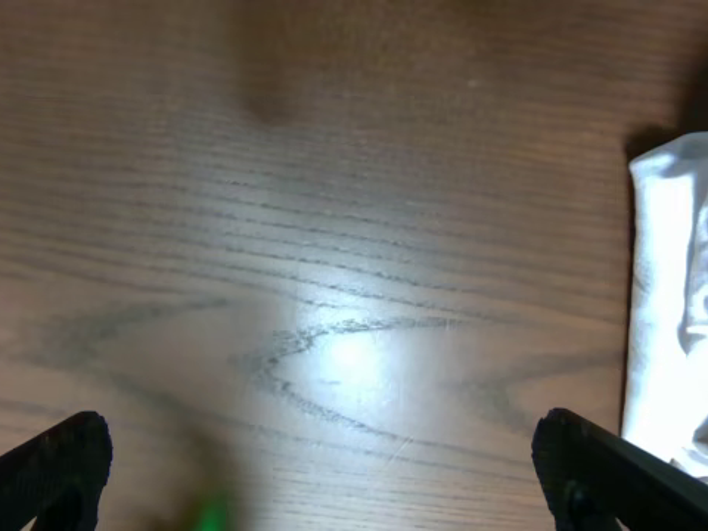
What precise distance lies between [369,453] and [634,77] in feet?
0.66

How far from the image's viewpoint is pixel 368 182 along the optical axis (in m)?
0.19

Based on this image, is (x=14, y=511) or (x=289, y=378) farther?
(x=289, y=378)

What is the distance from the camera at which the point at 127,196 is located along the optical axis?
0.614 feet

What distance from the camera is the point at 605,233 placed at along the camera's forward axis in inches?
8.00

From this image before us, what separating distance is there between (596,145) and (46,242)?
8.86 inches

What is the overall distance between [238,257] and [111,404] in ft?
0.35

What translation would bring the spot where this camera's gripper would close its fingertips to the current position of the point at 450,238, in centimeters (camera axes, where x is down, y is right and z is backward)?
(-4.5, 4.7, -10.6)

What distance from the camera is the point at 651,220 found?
0.20m

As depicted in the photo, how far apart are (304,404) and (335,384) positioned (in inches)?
0.77

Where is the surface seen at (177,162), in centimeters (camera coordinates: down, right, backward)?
(-4.0, -6.9, -18.3)

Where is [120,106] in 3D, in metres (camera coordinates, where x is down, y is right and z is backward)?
(-0.059, -0.088, -0.173)

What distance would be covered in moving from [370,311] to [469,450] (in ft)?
0.32

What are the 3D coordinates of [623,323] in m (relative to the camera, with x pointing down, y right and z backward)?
(0.026, 0.120, -0.222)

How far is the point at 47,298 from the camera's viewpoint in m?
0.20

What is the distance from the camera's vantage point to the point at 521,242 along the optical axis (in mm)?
203

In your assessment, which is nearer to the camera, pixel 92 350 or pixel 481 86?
pixel 481 86

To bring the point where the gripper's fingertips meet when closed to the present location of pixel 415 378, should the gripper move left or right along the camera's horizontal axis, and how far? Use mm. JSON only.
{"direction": "right", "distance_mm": 36}

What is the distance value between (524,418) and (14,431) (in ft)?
0.85

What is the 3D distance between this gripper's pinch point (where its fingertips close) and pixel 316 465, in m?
0.17

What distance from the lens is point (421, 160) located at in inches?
7.37

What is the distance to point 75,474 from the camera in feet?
0.26

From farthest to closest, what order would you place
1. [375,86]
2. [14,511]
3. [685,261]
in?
[685,261], [375,86], [14,511]

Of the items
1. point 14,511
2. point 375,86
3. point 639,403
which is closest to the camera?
point 14,511

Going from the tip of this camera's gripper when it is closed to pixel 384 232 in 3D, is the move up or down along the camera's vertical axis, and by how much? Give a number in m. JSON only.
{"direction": "up", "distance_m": 0.048}

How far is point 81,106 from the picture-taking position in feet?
0.56
